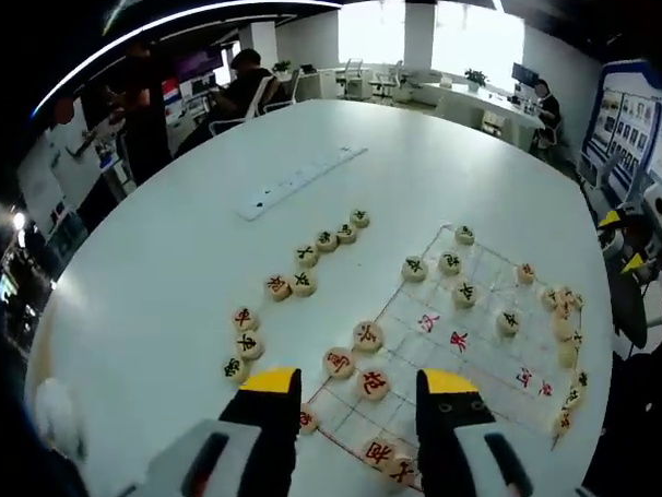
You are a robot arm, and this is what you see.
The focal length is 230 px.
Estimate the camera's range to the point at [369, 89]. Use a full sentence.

From the viewpoint of this photo, the point at [369, 89] is 349.7 centimetres away.

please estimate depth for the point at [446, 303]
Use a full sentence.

Relative to the camera, the point at [446, 303] sits at a depth of 20.8 centimetres.

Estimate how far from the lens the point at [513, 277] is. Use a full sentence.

In this image, the depth of the point at [513, 277] is roughly 21.5 centimetres.

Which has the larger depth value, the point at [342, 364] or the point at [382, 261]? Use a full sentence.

Of the point at [342, 364] and the point at [382, 261], the one sitting further away is the point at [382, 261].

